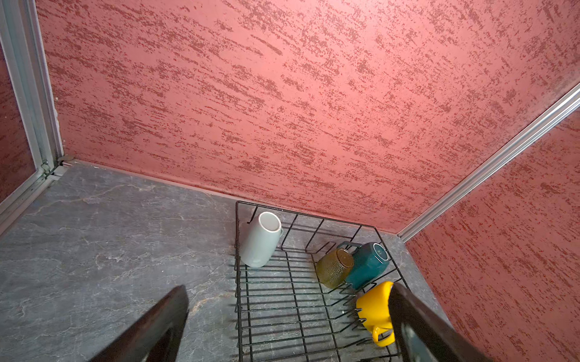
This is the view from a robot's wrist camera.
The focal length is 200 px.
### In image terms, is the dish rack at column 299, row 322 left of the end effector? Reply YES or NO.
NO

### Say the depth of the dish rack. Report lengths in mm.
442

